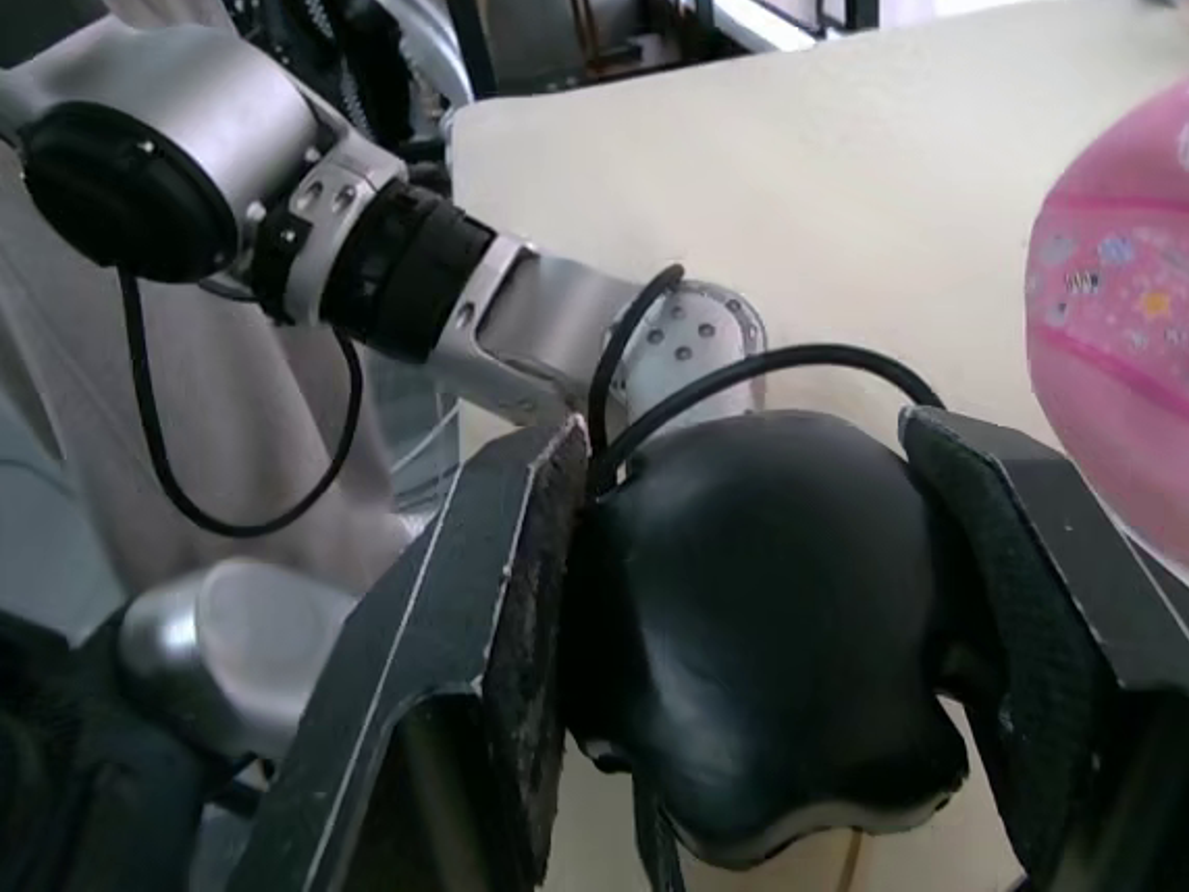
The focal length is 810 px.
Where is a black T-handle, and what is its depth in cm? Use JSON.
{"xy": [757, 645], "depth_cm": 7.1}
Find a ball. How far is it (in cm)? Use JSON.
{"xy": [1183, 269], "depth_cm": 21.9}
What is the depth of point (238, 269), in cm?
27.7
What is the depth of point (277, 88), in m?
0.269
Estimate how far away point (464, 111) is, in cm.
79.7
